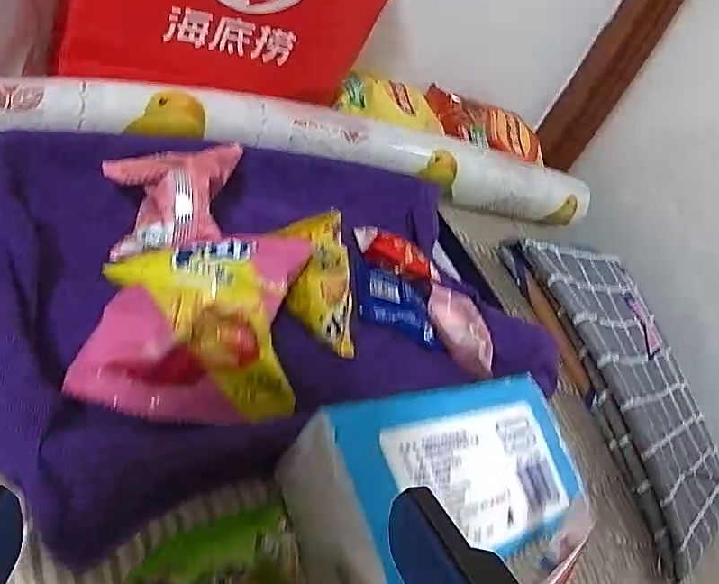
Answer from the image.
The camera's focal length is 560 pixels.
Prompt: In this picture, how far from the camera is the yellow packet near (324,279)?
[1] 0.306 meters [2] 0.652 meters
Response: [1]

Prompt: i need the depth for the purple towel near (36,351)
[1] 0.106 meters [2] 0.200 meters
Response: [2]

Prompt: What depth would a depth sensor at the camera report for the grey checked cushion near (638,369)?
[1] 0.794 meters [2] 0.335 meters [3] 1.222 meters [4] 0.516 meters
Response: [4]

